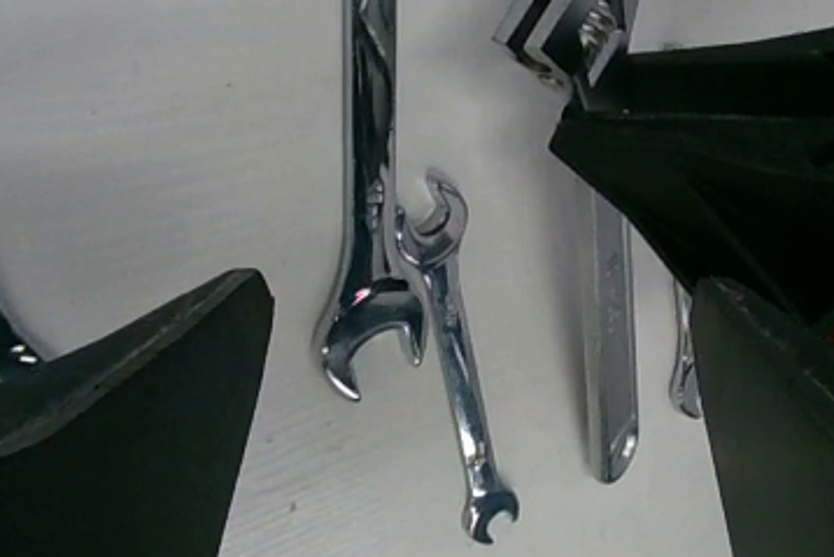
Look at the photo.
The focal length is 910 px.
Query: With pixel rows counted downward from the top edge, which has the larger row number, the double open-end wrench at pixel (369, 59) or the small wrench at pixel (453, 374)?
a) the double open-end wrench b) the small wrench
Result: b)
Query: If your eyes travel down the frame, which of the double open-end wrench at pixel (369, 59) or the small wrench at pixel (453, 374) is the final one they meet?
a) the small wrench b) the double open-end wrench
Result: a)
